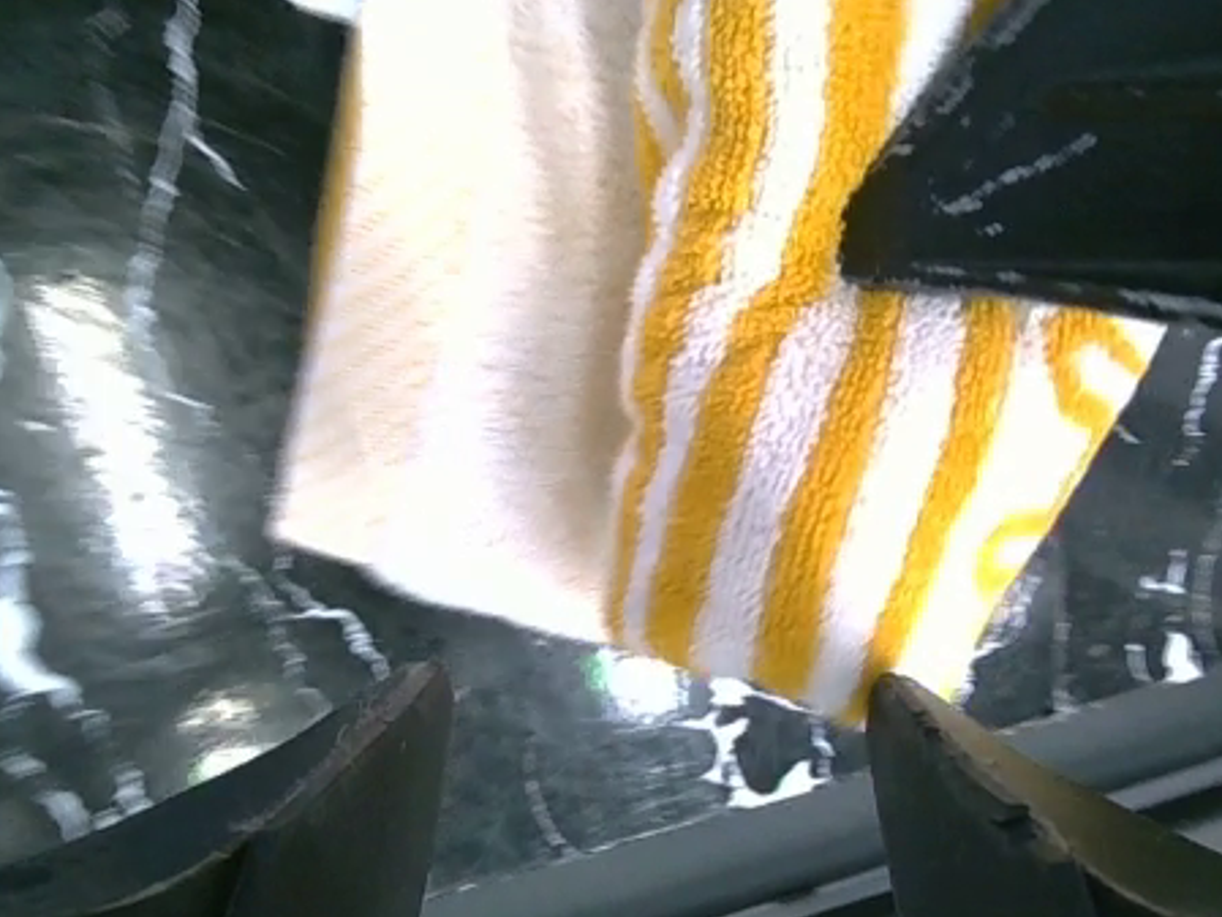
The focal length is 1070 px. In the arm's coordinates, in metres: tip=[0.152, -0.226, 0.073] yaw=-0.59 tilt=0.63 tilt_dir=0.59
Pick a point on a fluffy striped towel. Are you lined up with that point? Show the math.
Fluffy striped towel: pixel (711, 93)
Spot straight below the gripper: (582, 591)
Offset right in the picture ≈ 0.009 m
Offset up in the picture ≈ 0.080 m
Picture right, in the arm's axes = (cos(yaw), sin(yaw)) = (cos(-0.59), sin(-0.59)) = (0.831, -0.556)
Picture up, in the arm's axes = (-sin(yaw), cos(yaw)) = (0.556, 0.831)
Move = offset right × picture right + offset up × picture up = 0.009 × (0.831, -0.556) + 0.080 × (0.556, 0.831) = (0.052, 0.061) m
Goal = tip + move = (0.152, -0.226) + (0.052, 0.061) = (0.204, -0.165) m
Distance to move = √(0.052² + 0.061²) = 0.080 m
Lined up (within 0.02 m)? 0.080 ≥ 0.02, so no
